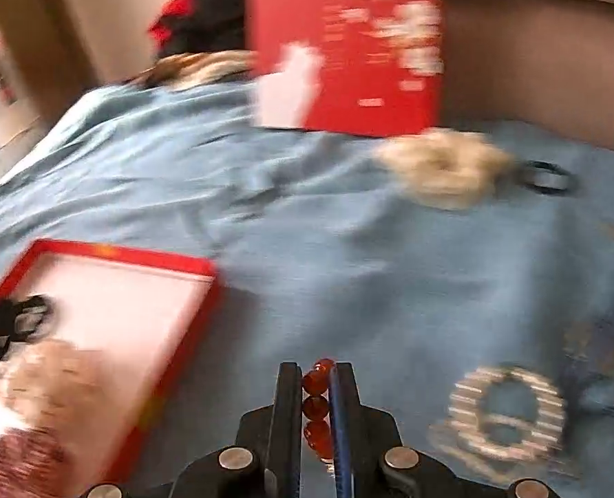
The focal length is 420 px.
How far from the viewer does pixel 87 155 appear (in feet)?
2.037

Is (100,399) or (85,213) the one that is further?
(85,213)

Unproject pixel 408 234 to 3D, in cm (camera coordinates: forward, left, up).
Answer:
(36.2, -8.9, 1.3)

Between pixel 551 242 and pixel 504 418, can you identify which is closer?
pixel 504 418

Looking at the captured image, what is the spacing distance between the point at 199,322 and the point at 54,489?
0.171 metres

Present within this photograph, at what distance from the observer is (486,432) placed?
0.228 metres

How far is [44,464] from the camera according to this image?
0.213 m

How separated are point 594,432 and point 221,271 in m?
0.326

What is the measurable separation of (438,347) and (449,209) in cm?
14.9

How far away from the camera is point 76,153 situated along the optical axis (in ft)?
2.077

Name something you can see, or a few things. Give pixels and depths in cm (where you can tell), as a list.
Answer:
- cream scrunchie (444, 166): 38.6 cm
- red box lid (351, 38): 44.5 cm
- pearl bracelet (506, 420)

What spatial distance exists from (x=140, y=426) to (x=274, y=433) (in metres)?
0.214

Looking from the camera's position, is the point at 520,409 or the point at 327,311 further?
the point at 327,311

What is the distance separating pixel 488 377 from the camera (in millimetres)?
250

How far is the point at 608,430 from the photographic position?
0.676ft

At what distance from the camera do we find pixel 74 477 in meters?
0.239

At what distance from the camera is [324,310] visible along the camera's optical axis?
318 mm

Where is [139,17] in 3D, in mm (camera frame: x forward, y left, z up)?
(952, 450, 628)
